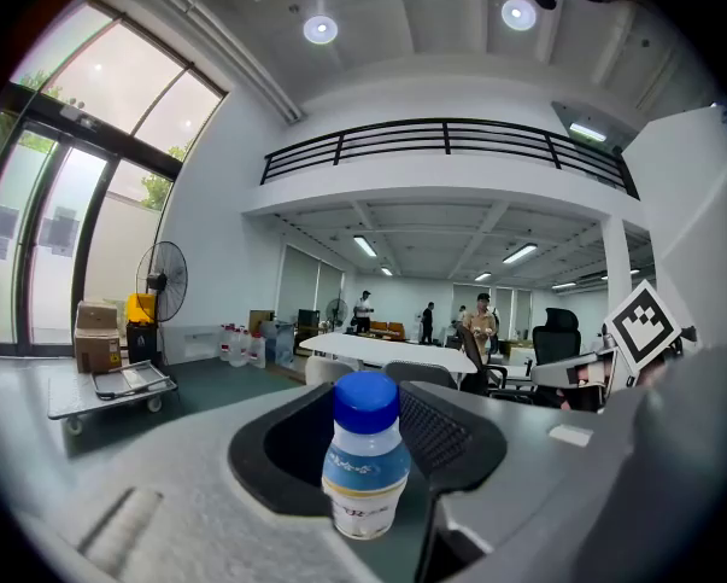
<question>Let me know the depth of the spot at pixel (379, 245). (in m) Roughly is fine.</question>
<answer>roughly 4.6 m</answer>
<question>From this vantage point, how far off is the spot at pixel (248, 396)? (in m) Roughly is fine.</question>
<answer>roughly 1.6 m</answer>
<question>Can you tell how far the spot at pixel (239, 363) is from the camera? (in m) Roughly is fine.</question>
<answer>roughly 2.2 m</answer>
